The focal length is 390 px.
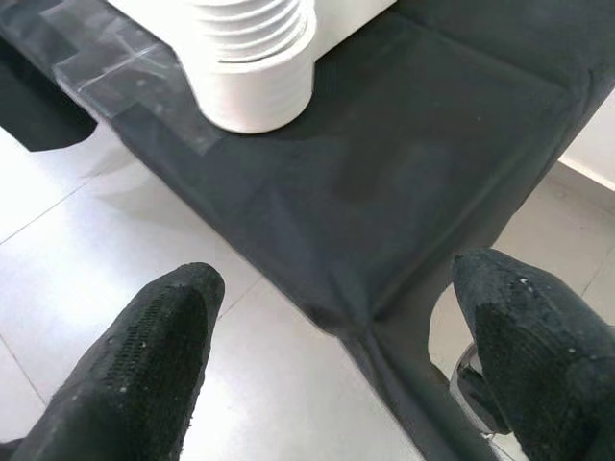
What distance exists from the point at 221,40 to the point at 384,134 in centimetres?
11.2

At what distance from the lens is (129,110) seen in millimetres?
263

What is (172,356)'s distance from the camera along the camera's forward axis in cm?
7.1

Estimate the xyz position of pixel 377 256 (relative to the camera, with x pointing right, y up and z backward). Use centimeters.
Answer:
(3.3, -1.3, -20.4)

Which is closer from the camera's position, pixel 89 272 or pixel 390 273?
pixel 390 273

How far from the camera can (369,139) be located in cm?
24.2

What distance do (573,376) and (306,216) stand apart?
16.6 centimetres

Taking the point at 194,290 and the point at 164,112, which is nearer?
the point at 194,290

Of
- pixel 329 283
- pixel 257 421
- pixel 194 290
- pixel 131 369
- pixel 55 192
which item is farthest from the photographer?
pixel 55 192

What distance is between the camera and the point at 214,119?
24.0cm

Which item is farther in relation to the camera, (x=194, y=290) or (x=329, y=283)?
(x=329, y=283)

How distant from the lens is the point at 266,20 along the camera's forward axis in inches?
6.75

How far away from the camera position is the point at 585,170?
104.8 cm

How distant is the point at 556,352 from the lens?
6.3cm

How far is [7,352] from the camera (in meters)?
0.901

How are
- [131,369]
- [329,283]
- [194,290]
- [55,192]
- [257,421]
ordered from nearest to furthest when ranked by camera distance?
1. [131,369]
2. [194,290]
3. [329,283]
4. [257,421]
5. [55,192]

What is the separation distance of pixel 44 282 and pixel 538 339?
1191 mm

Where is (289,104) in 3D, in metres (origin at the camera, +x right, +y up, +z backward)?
(-0.014, 0.075, -0.230)

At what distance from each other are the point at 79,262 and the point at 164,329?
112.8 centimetres

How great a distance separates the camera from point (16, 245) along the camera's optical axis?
3.489ft

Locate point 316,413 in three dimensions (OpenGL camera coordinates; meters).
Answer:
(0.007, -0.373, -0.800)
